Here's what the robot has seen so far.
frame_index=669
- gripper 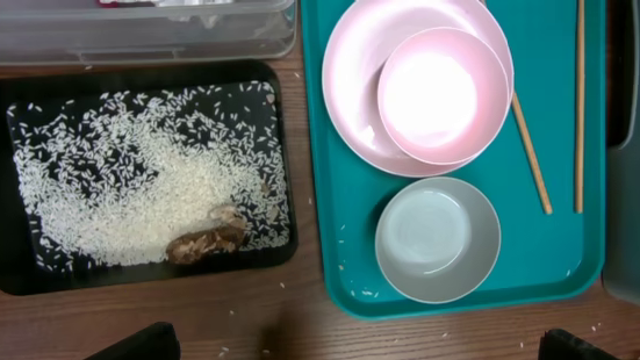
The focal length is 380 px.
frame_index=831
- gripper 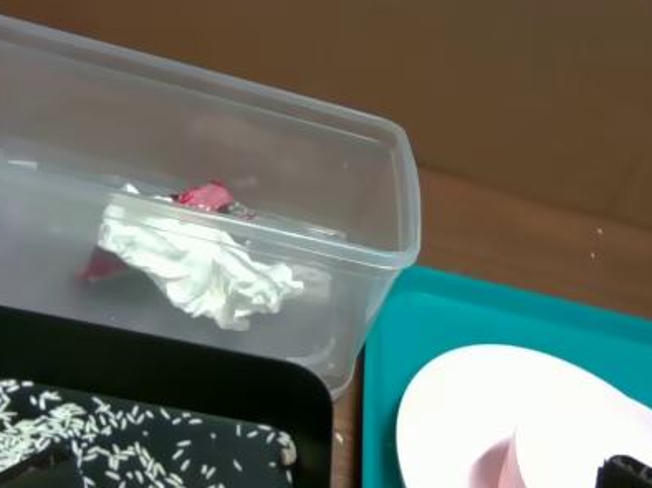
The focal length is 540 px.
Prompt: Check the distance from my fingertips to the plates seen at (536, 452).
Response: about 18.5 centimetres

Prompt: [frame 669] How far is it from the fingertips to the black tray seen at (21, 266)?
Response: about 42.1 centimetres

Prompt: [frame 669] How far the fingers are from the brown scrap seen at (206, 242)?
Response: about 30.7 centimetres

